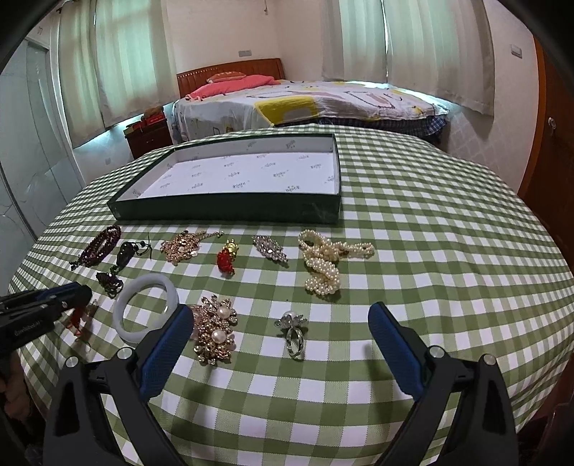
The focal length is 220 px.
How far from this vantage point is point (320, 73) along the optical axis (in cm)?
182.5

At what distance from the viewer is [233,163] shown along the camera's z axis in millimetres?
357

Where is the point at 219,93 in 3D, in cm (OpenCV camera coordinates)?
(-57.3, -145.7, 167.3)

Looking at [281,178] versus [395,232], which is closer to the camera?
[395,232]

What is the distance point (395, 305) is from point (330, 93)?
3.237ft

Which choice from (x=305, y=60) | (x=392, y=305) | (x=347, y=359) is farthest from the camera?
(x=305, y=60)

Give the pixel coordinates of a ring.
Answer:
(294, 333)

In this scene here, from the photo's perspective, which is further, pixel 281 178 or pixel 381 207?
pixel 281 178

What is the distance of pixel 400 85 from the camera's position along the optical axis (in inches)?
45.54

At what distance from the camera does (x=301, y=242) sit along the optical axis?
0.19 m

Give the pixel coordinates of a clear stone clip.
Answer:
(269, 248)

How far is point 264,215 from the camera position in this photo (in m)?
0.22

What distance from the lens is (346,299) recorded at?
0.15m

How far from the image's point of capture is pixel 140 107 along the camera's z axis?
165.3 centimetres

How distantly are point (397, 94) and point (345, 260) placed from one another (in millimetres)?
1490

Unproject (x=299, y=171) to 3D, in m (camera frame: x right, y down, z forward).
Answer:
(0.029, -0.107, 0.304)

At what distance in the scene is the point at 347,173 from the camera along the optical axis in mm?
295

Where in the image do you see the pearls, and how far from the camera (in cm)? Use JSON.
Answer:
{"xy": [327, 262], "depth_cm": 16.2}

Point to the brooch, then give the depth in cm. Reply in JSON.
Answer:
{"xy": [215, 330], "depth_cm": 13.3}

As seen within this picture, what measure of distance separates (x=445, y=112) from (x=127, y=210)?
1772 mm

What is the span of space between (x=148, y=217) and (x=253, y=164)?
0.18m
